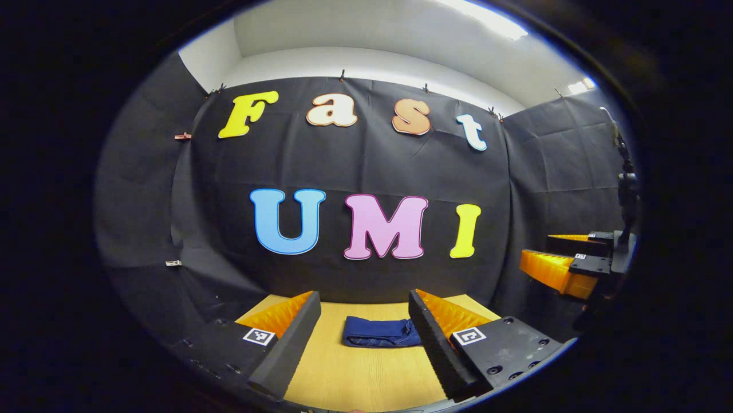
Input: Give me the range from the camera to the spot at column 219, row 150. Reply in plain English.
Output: Relative to the camera, the spot at column 219, row 150 sits at a depth of 627 millimetres.
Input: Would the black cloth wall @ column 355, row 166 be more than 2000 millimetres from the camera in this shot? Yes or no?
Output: no
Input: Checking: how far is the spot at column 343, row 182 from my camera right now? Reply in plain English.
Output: The spot at column 343, row 182 has a depth from the camera of 734 millimetres.
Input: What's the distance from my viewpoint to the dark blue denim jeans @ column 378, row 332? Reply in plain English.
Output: Looking through the camera, the dark blue denim jeans @ column 378, row 332 is about 556 millimetres away.
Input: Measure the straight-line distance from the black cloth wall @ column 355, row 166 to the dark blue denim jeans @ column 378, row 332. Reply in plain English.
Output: The Euclidean distance from the black cloth wall @ column 355, row 166 to the dark blue denim jeans @ column 378, row 332 measures 767 millimetres.
